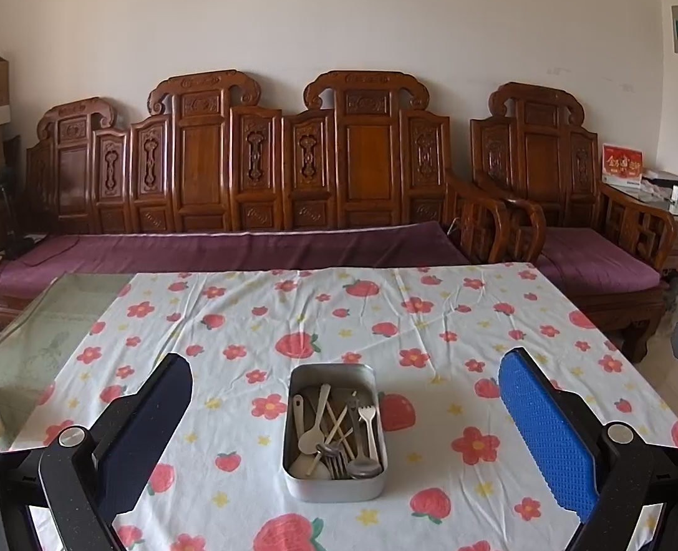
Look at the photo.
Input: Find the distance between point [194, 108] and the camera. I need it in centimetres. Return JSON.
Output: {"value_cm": 143.7}
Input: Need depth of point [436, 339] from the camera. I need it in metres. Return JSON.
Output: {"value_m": 0.705}
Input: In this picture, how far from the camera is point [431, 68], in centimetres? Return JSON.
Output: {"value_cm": 143.2}
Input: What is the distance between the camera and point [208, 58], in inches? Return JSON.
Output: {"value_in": 54.8}
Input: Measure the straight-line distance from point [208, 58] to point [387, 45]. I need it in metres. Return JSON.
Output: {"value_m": 0.775}
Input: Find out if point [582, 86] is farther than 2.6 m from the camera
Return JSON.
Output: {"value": false}
